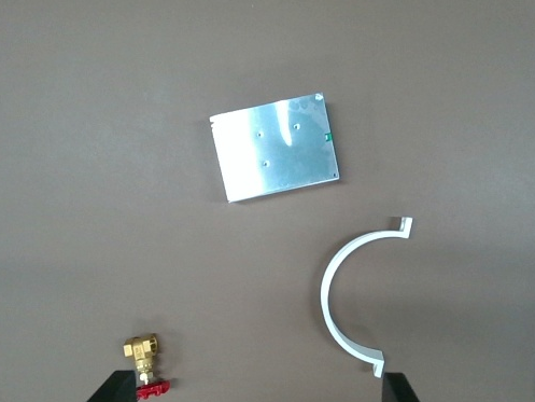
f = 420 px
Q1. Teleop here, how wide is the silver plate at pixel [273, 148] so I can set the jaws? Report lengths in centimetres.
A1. About 13.2 cm, judging by the image.

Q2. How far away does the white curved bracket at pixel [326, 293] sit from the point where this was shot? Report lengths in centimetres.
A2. It's about 50.4 cm away.

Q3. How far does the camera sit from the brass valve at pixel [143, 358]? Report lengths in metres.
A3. Roughly 0.514 m.

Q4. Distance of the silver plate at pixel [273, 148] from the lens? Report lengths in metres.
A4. The depth is 0.470 m.

